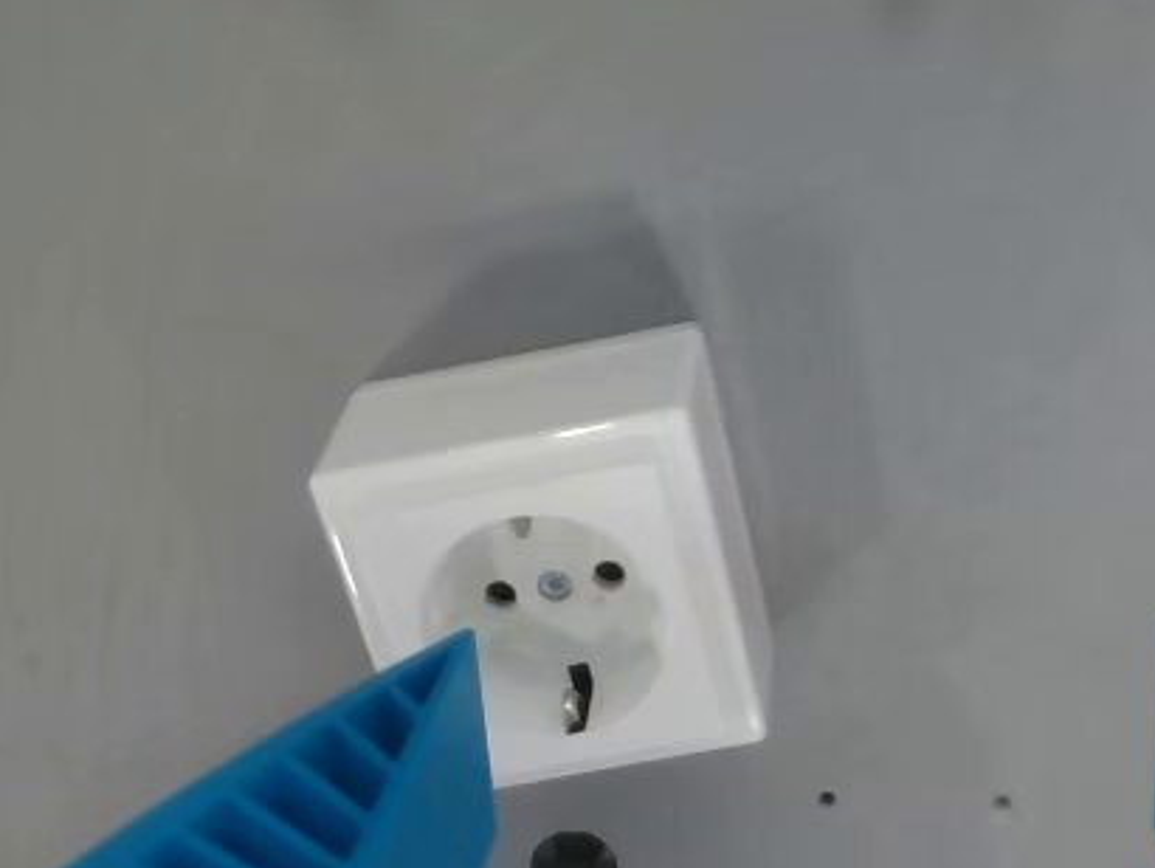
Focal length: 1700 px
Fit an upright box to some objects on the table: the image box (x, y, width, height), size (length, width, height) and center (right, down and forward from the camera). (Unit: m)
white power socket: [310, 327, 462, 459]; [0.062, 0.060, 0.052]; [-0.001, 0.020, 0.299] m

